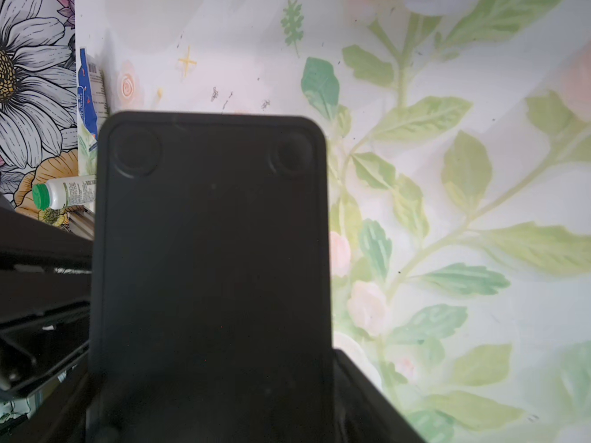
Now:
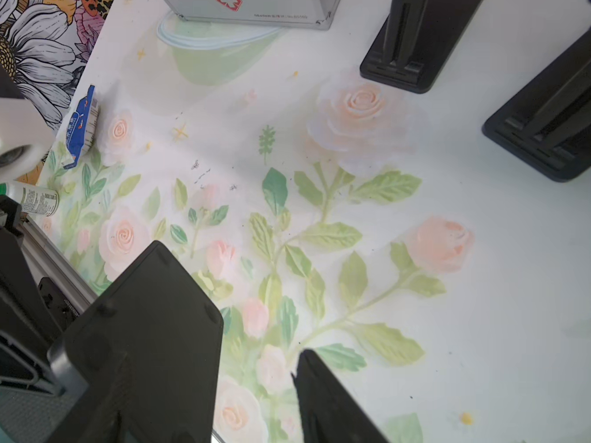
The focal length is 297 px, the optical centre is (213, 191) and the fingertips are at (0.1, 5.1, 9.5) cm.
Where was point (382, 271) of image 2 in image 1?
[516, 146]
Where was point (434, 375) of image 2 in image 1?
out of view
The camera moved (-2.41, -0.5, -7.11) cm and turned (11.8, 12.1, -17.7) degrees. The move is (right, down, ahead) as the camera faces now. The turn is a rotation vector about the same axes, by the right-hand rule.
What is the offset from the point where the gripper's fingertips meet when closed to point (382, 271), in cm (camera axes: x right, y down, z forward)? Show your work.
Same point in image 1: (516, 146)
Lens distortion: small
Without the rotation = (516, 146) rotated by (-11.8, -12.1, 17.7) degrees = (405, 281)
Disparity in x = 405 − 382 = 23 px
Pixels from centre = 405 − 213 = 192 px
Depth = (focal length × move right − pixels from centre × move ahead) / disparity = (297 × (-2.41) − 192 × (-7.11)) / 23 = (-715.77 − (-1365.12)) / 23 = 649.35 / 23 = 28.2 cm
Right of the camera ≈ 16.1 cm
Down from the camera ≈ 7.1 cm
From the fingertips = (right, down, depth) − fingertips = (16.1, 7.1, 28.2) − (0.1, 5.1, 9.5) = (16.0, 2.0, 18.7) cm
Is that point where the fingertips would close? no
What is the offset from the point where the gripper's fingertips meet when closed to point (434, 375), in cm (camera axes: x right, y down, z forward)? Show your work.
Same point in image 1: out of view, so can't triangulate
Estimated depth ≈ 25.0 cm
Right of the camera ≈ 18.7 cm
Down from the camera ≈ 14.5 cm
From the fingertips = (right, down, depth) − fingertips = (18.7, 14.5, 25.0) − (0.1, 5.1, 9.5) = (18.6, 9.4, 15.5) cm
Is that point where the fingertips would close? no
